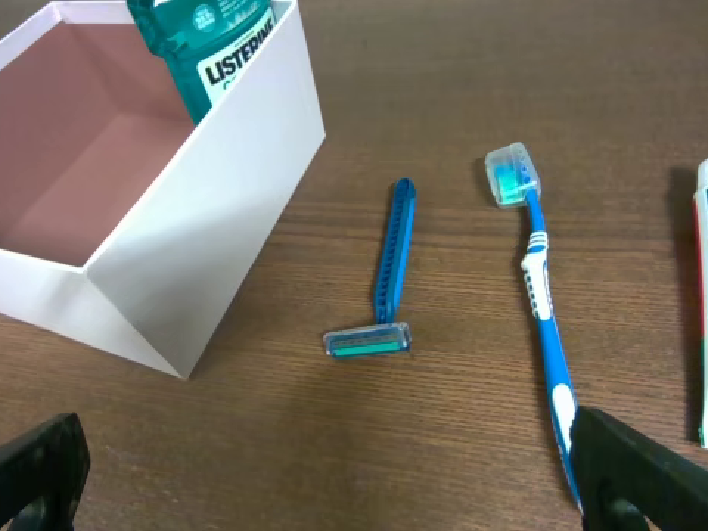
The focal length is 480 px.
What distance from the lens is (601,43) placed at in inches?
13.89

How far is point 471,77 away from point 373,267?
0.180 metres

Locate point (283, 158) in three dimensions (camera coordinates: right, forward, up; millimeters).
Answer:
(-42, 279, 63)

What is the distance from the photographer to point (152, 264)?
188 mm

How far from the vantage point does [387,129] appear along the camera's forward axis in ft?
1.075

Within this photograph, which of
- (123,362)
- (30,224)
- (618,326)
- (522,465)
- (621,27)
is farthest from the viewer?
(621,27)

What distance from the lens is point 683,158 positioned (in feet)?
0.909

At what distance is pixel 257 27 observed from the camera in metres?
0.233

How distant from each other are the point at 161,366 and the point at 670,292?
0.241 metres

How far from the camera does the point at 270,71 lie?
241 millimetres

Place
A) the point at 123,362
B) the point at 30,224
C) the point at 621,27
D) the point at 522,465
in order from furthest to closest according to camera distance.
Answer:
1. the point at 621,27
2. the point at 30,224
3. the point at 123,362
4. the point at 522,465

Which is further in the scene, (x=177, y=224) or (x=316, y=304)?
(x=316, y=304)

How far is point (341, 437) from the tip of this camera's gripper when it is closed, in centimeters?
11.9

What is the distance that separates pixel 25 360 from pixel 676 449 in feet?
1.014

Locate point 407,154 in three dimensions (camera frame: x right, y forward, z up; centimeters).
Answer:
(3.4, 30.9, 7.1)

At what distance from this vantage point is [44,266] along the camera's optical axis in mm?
162

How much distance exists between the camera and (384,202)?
0.287 m

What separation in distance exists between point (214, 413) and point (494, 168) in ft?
0.649

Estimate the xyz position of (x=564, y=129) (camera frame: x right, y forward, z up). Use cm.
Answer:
(12.9, 30.5, 8.4)

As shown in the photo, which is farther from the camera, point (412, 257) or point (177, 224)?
point (412, 257)

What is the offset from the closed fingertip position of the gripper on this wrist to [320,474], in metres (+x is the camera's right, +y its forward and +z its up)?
(-0.006, 0.104, -0.052)

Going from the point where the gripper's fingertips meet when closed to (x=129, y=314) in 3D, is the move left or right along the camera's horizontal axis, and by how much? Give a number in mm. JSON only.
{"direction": "left", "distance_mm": 81}

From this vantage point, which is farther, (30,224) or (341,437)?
(30,224)

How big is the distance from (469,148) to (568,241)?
88mm

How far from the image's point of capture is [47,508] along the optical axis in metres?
0.080

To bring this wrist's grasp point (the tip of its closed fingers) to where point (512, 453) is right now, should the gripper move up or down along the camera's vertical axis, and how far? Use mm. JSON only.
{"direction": "down", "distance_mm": 40}

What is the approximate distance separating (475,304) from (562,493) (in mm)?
87
